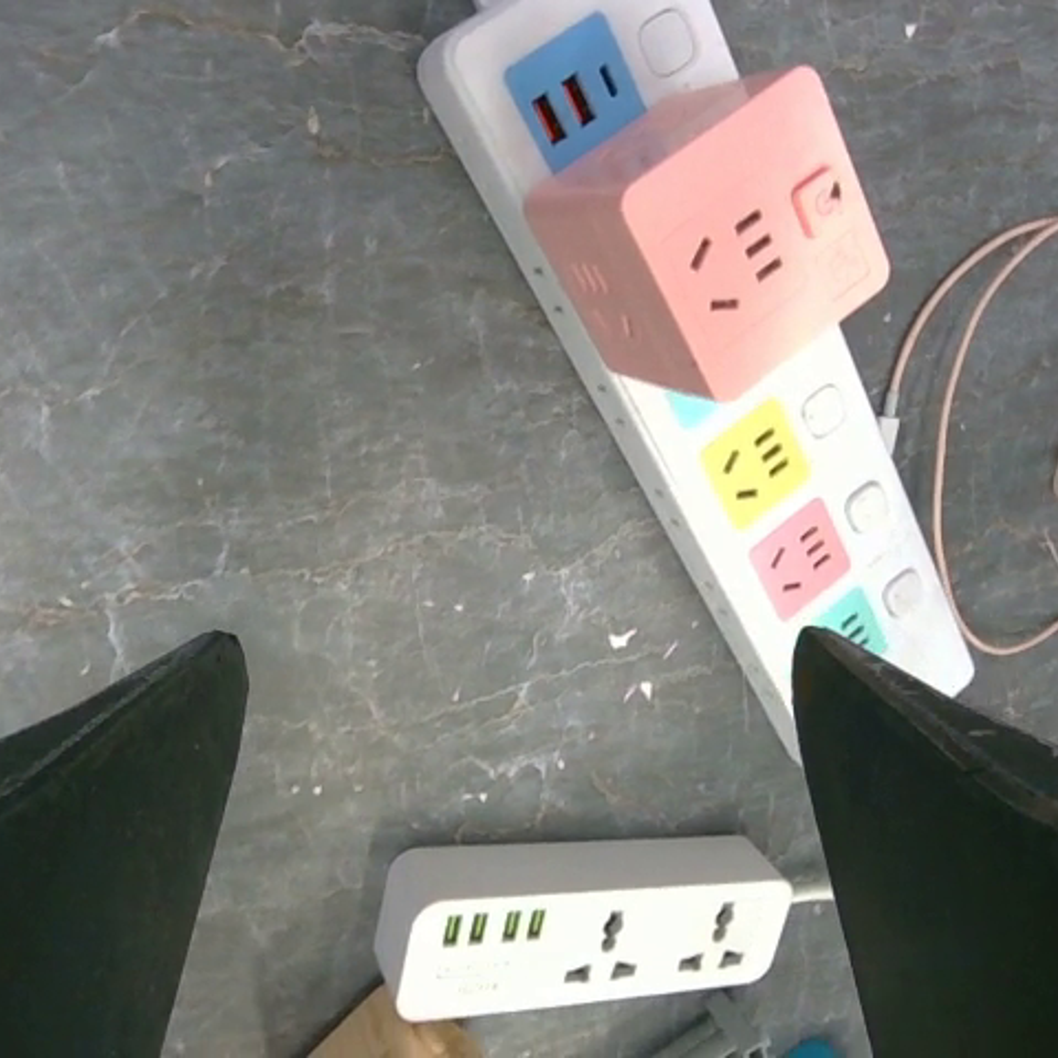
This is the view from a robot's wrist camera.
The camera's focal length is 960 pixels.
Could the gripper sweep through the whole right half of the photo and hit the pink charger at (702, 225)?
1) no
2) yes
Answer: 2)
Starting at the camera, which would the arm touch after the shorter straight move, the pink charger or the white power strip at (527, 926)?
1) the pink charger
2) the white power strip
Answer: 1)
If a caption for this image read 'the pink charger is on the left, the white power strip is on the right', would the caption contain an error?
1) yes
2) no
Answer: 1)
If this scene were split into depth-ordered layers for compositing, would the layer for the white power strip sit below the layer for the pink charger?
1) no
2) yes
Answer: 2)
